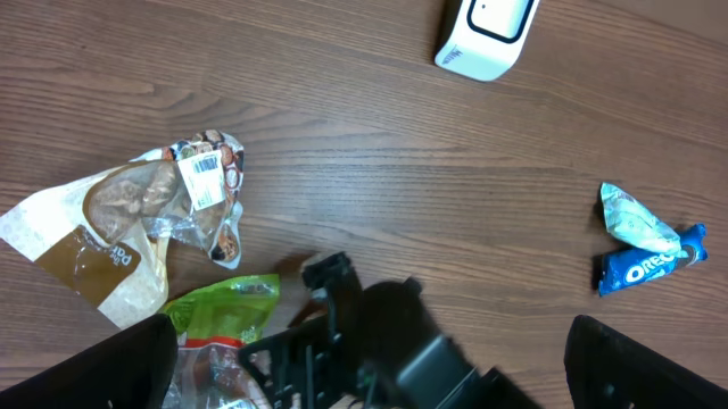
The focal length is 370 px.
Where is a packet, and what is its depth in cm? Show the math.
Position in the image: (92, 227)
Opposite edges: (112, 168), (162, 303)
Apparent span = sqrt((162 - 112)^2 + (303 - 168)^2) = 144 px
Actual span: about 13.5 cm
Distance from the camera = focal length * actual span / apparent span = 370 * 13.5 / 144 = 34.7 cm
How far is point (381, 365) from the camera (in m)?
0.211
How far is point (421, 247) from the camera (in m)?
0.463
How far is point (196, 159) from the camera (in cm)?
34.0
